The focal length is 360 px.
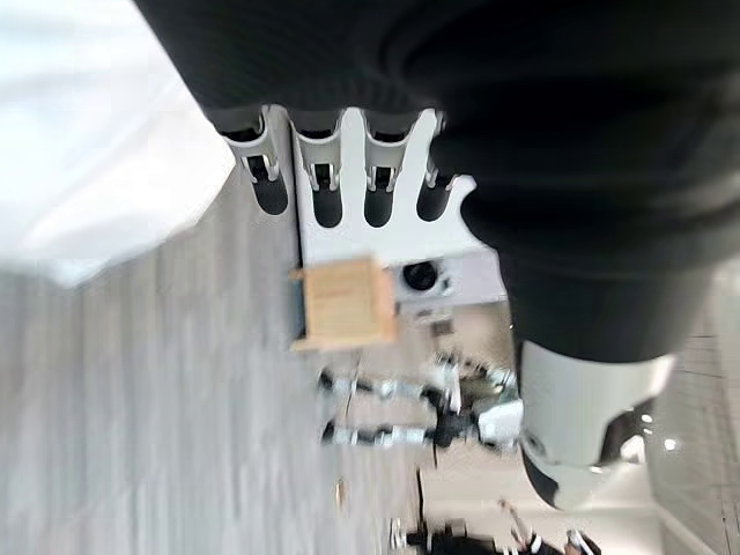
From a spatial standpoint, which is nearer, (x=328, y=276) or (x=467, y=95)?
(x=467, y=95)

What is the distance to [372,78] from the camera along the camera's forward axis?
6.6 cm

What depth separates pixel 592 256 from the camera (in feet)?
0.224

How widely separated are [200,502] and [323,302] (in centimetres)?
83.6

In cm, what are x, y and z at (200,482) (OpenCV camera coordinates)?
(-43.6, 45.4, 89.4)

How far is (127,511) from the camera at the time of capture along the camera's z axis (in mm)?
722

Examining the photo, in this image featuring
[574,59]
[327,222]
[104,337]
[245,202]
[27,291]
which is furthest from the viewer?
[245,202]

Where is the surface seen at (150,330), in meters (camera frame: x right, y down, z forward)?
(-0.516, 0.072, 0.826)

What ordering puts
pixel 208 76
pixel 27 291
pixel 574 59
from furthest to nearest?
1. pixel 27 291
2. pixel 208 76
3. pixel 574 59

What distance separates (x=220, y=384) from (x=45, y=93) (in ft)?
2.910

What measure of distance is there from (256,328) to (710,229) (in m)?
1.193

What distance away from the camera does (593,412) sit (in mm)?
100

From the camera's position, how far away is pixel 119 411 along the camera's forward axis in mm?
736

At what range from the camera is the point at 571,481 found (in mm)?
125

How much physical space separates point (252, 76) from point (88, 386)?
32.99 inches

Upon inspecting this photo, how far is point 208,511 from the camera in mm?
905

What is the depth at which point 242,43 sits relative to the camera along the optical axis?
6.3cm

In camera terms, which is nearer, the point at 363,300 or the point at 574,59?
the point at 574,59

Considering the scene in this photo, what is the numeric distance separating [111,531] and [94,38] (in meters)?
0.835

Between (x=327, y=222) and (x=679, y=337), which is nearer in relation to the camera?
(x=679, y=337)

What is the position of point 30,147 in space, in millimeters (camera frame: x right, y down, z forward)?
(-221, -96, 229)

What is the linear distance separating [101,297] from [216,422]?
0.426 metres

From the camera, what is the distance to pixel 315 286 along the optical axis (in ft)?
5.089
